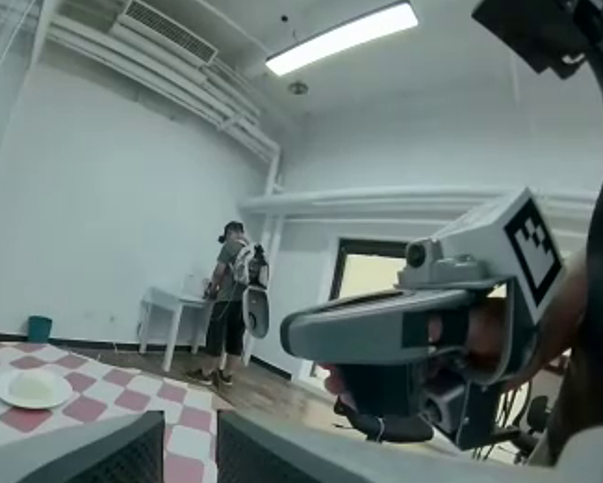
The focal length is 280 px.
If you stretched a string from the point at x=203, y=305 straight to the point at x=396, y=350, how long would it be?
A) 23.0 feet
B) 36.0 feet
C) 9.4 feet
D) 14.7 feet
Answer: C) 9.4 feet
distance from camera to the point at x=396, y=350?
A) 0.5 feet
B) 0.2 feet
Answer: A) 0.5 feet
How far does the camera sit from the point at x=351, y=277?
A) 23.8 feet
B) 11.0 feet
C) 5.1 feet
D) 51.4 feet
Answer: B) 11.0 feet
The point at x=351, y=277 is how far from the point at x=320, y=292?
A) 1.3 feet
B) 0.6 feet
C) 2.7 feet
Answer: A) 1.3 feet
From where the camera is, is the point at x=134, y=28 the more distant one compared to the point at x=320, y=292?
A) No
B) Yes
Answer: A) No
From the camera's viewpoint, is the point at x=392, y=93 closer in than the point at x=104, y=88?
A) No
B) Yes
Answer: A) No
